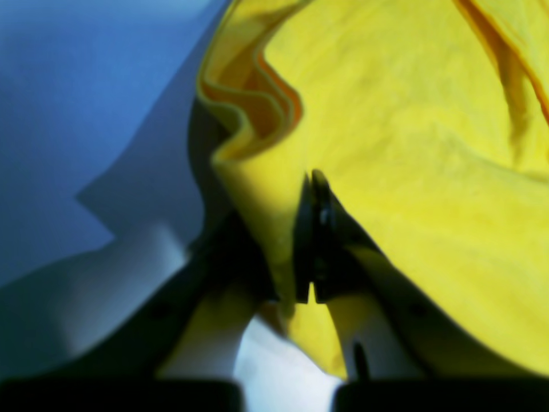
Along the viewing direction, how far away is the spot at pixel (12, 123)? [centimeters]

11.5

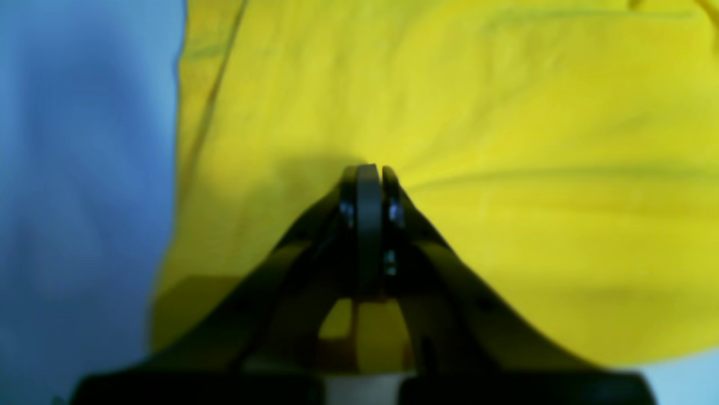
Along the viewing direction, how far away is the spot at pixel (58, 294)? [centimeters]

12.8

